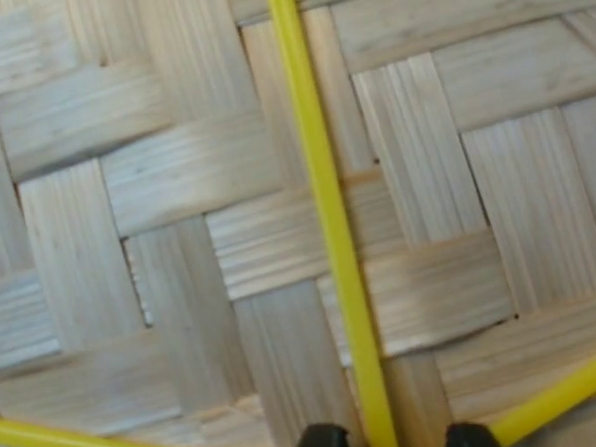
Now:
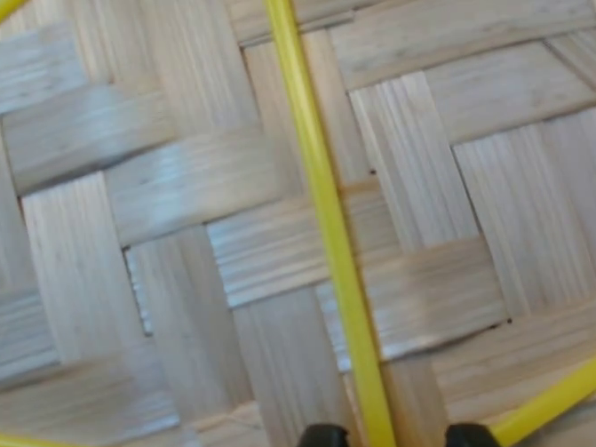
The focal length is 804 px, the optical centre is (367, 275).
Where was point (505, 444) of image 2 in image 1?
moved
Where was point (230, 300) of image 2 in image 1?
moved
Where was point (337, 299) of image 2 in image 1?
moved
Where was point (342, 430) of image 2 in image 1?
on the gripper
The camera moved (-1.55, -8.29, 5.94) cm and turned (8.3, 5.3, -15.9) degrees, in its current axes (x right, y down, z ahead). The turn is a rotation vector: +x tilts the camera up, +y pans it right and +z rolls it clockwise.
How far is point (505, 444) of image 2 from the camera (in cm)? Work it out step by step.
Match in image 1: it moved, so can't triangulate
Estimated depth ≈ 11.9 cm
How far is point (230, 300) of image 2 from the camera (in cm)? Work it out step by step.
Match in image 1: it moved, so can't triangulate
Estimated depth ≈ 11.6 cm
